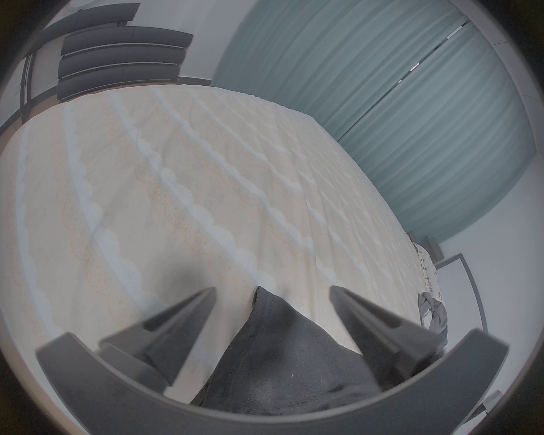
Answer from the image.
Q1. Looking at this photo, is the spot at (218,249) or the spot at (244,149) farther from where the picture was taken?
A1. spot at (244,149)

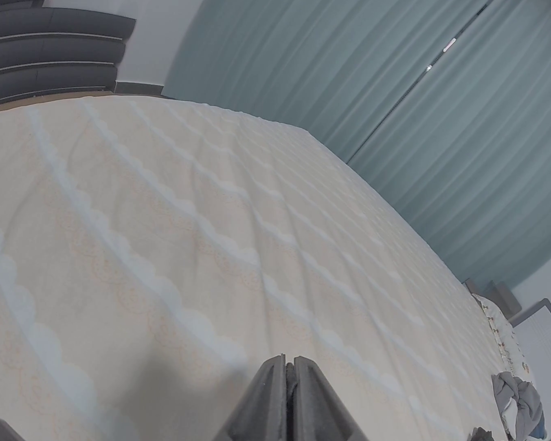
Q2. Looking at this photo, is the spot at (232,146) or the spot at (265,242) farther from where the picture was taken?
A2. spot at (232,146)

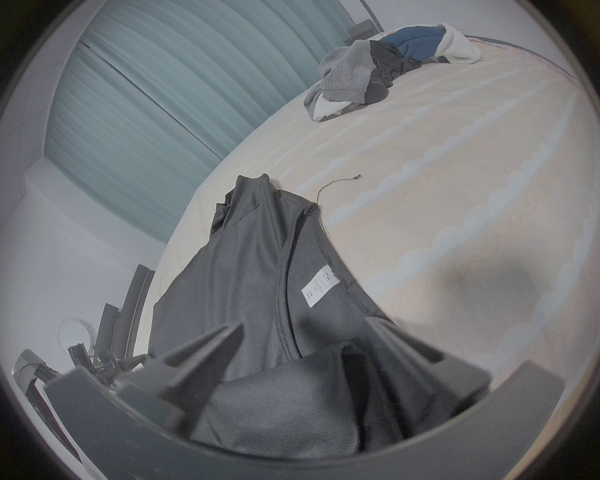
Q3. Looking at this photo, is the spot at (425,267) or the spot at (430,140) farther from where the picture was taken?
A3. spot at (430,140)

